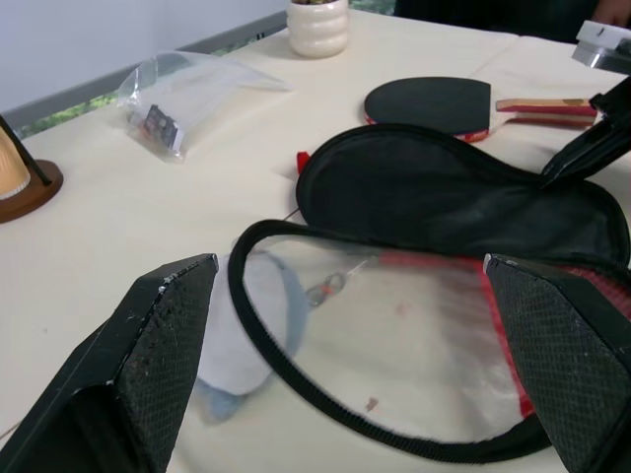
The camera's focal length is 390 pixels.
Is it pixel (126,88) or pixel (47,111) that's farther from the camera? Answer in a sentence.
My answer is pixel (47,111).
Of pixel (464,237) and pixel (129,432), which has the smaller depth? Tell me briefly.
pixel (129,432)
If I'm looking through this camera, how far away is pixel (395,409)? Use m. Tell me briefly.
Looks like 0.223 meters.
